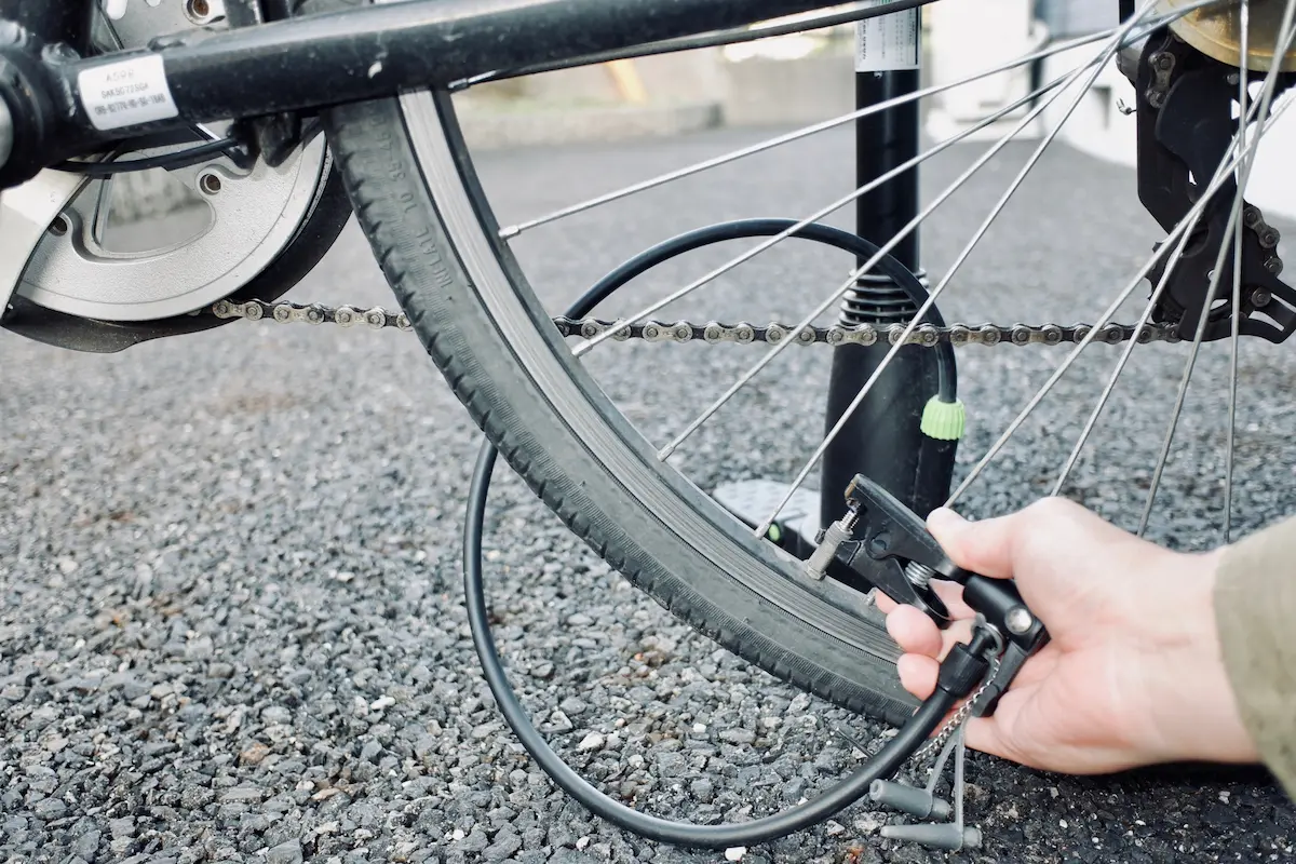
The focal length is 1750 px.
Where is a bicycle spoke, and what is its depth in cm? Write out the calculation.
Location: (841, 119)
Endpoints: (499, 233), (1219, 0)
Span in pixels = √((1219 - 499)² + (233 - 0)²) = 757 px
Real span ≈ 24.8 cm
Distance = focal length · real span / span in pixels = 1750 · 24.8 / 757 = 57.3 cm
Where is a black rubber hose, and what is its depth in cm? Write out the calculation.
Location: (547, 753)
Endpoints: (568, 312), (739, 841)
Span in pixels = √((739 - 568)² + (841 - 312)²) = 556 px
Real span ≈ 19.2 cm
Distance = focal length · real span / span in pixels = 1750 · 19.2 / 556 = 60.4 cm
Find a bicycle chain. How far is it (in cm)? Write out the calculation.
Location: (705, 331)
Endpoints: (215, 315), (1172, 338)
Span in pixels = √((1172 - 215)² + (338 - 315)²) = 957 px
Real span ≈ 37.3 cm
Distance = focal length · real span / span in pixels = 1750 · 37.3 / 957 = 68.2 cm
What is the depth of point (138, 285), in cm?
65.0
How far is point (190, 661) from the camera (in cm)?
74.6
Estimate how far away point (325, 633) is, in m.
0.766
